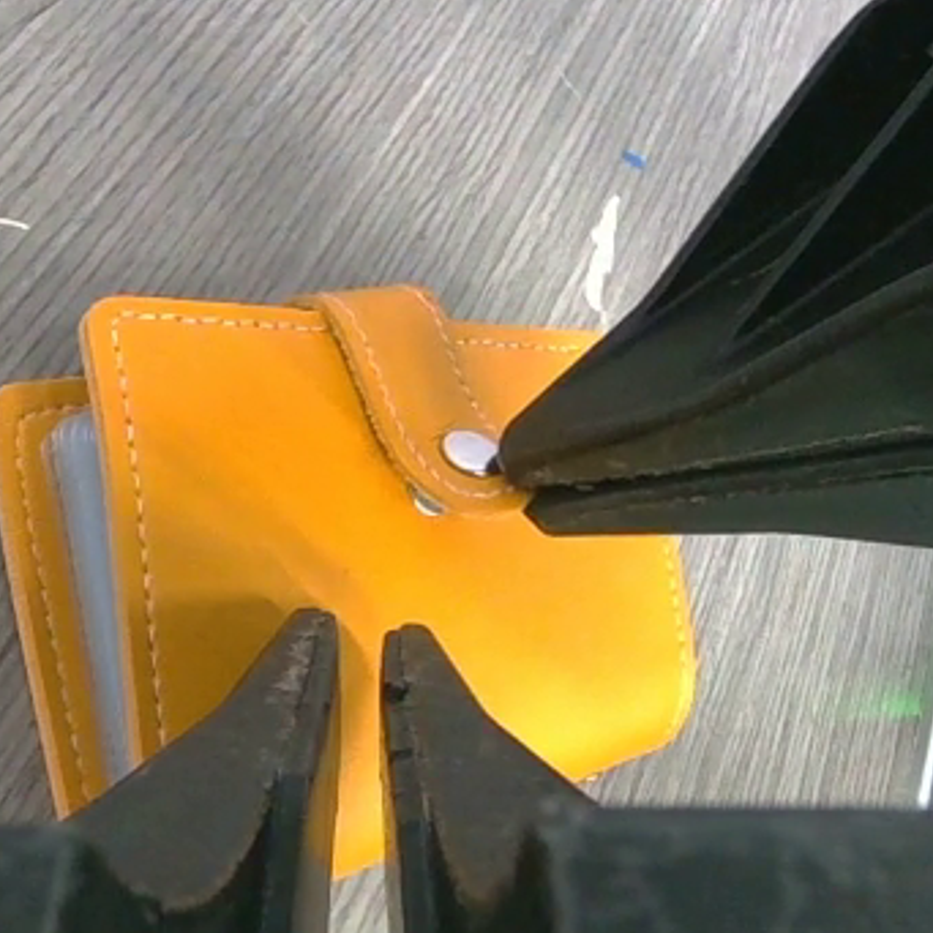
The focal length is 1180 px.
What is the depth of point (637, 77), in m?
0.261
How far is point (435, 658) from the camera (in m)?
0.126
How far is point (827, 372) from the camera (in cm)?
11.5
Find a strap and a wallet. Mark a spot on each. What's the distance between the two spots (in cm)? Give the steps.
Strap: at (394, 331), depth ≈ 16.6 cm
Wallet: at (249, 478), depth ≈ 14.7 cm
Gap across the image ≈ 2.8 cm
Depth gap = 16.6 − 14.7 = 1.9 cm
Straight-line distance = √(gap across the image² + depth gap²) = √(2.8² + 1.9²) = 3.4 cm
